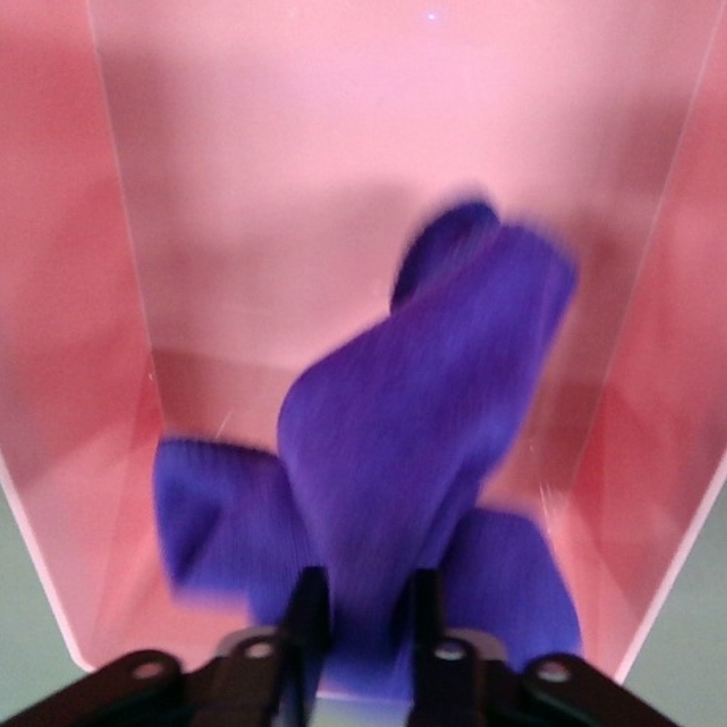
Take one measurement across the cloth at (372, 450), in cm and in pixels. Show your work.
Actual size ≈ 11.1 cm
Edge pixels: (157, 454), (507, 449)
Size in the image = sqrt((507 - 157)^2 + (454 - 449)^2) = 350 px
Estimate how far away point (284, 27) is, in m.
0.216
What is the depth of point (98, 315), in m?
0.247
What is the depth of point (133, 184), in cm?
24.8
